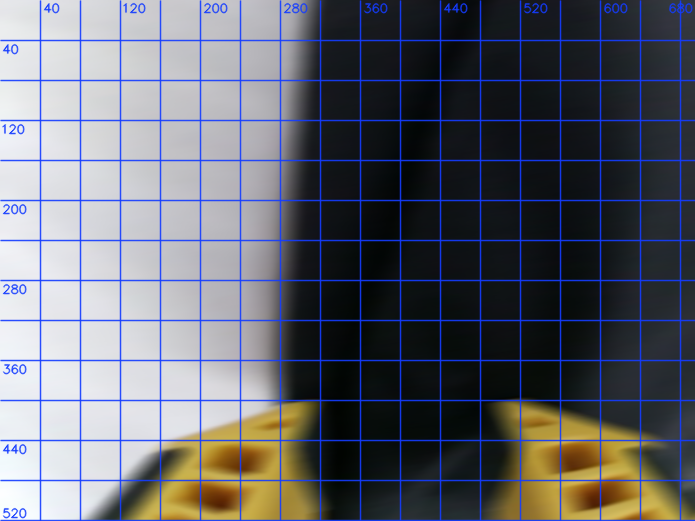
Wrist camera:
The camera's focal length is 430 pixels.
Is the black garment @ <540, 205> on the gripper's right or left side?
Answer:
right
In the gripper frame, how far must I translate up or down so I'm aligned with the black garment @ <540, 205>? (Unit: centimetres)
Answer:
4.7cm up
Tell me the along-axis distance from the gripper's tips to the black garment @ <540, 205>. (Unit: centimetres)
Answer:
2.1cm
